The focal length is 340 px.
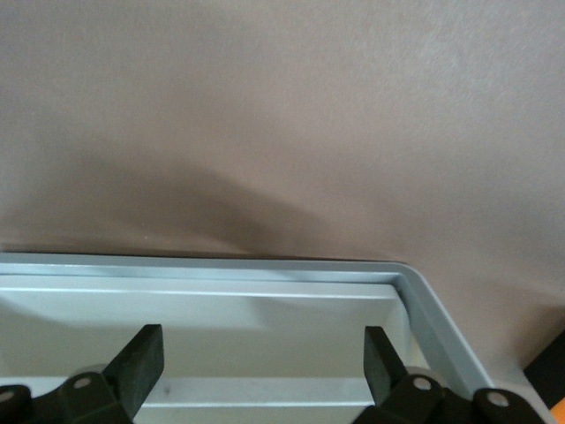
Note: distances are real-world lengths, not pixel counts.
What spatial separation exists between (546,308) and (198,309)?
0.782 ft

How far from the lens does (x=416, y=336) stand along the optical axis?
6.98 inches

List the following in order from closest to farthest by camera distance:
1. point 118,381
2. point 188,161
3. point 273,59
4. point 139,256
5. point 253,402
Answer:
1. point 118,381
2. point 253,402
3. point 273,59
4. point 188,161
5. point 139,256

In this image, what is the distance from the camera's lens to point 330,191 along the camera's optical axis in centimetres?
19.5

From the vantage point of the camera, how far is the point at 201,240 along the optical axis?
0.209m

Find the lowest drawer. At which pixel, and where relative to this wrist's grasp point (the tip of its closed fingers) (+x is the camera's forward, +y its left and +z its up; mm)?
[265, 268], offset (40, 2, 31)

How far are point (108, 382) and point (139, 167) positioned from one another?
0.369 ft

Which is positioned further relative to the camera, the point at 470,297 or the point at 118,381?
the point at 470,297

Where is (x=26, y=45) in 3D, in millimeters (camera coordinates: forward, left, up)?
(157, 120, 79)

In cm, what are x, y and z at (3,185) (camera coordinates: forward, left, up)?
(18.9, 15.7, 1.7)

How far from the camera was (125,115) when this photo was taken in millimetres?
173

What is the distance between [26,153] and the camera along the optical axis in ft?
0.594

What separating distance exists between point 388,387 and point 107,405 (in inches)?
3.35

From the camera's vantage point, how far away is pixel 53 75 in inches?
6.42

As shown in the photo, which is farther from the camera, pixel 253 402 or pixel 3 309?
pixel 3 309

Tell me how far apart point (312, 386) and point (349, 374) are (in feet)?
0.292

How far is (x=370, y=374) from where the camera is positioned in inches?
5.41

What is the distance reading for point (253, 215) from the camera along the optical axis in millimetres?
201
